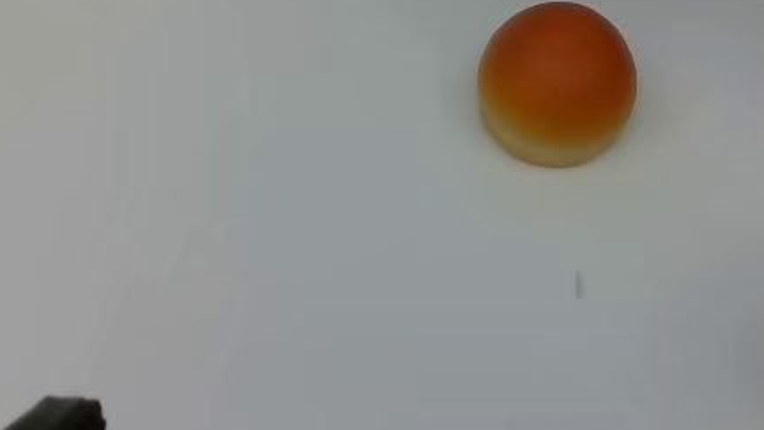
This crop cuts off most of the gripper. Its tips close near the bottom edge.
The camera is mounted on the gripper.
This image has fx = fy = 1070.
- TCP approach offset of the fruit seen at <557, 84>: 0.300 meters
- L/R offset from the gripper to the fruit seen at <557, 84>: 0.050 meters to the right
